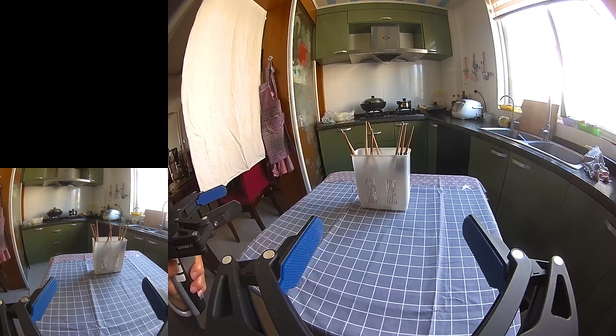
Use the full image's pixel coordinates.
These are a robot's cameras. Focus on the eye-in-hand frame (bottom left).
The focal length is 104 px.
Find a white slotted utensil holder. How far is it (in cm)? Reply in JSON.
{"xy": [109, 255], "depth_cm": 43.2}
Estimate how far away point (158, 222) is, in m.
1.31
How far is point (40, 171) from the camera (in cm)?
125.2
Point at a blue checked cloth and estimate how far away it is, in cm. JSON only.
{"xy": [103, 300], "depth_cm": 31.7}
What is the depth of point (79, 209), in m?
2.35
